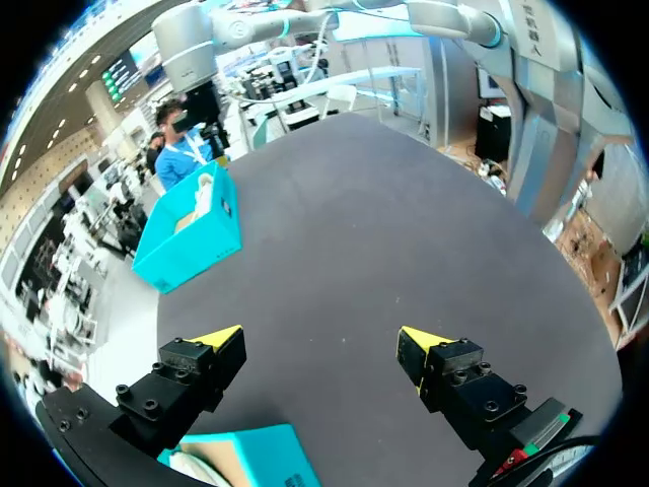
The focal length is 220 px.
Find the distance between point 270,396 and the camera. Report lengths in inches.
~11.3in.
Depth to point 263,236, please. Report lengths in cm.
~52.2cm.
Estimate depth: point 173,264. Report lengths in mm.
~453mm.
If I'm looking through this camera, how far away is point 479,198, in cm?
~40.7cm.
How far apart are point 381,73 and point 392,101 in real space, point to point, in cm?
~102.5cm.
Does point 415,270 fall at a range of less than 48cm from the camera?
Yes.
